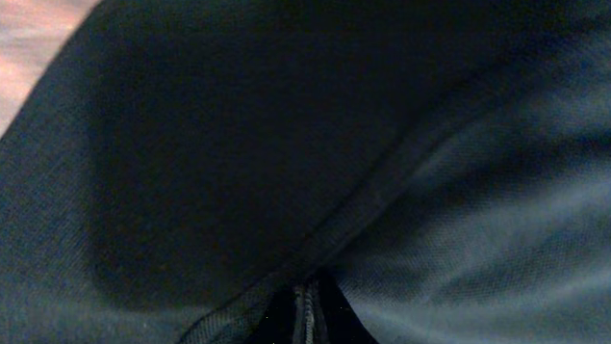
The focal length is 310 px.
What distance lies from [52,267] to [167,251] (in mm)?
32

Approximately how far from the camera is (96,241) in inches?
3.37

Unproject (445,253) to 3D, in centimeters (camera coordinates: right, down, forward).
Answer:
(4.1, 2.4, 9.1)

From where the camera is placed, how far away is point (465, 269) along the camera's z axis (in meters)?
0.094

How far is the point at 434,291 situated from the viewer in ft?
0.311

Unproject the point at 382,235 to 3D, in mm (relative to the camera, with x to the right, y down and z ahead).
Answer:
(23, 19, 92)

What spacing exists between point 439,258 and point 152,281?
83 millimetres

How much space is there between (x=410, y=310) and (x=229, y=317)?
2.20 inches

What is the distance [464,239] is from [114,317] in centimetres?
10.3

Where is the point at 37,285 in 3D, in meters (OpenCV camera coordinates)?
(-0.075, 0.032, 0.086)

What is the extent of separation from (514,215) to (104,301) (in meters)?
0.122

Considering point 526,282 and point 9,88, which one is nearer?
point 9,88

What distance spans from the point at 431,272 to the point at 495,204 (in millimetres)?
27

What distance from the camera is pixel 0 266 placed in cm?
8.4

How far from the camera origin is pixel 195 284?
0.089m

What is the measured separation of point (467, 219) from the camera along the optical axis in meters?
0.090

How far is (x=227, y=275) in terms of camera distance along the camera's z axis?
0.294ft

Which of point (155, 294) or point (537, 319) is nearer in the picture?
point (155, 294)

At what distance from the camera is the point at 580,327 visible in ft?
0.365

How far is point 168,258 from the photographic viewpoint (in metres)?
0.087
